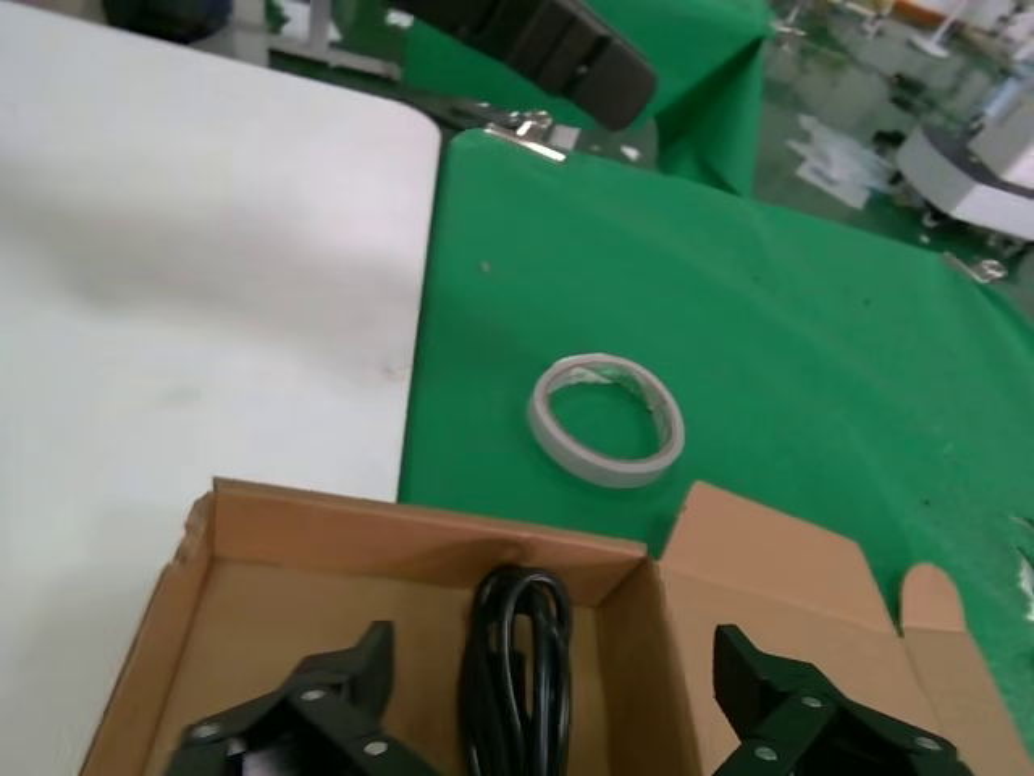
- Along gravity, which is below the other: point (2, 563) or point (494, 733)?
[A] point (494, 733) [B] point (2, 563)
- [B] point (2, 563)
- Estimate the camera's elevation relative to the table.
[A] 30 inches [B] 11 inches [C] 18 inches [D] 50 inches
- [B] 11 inches
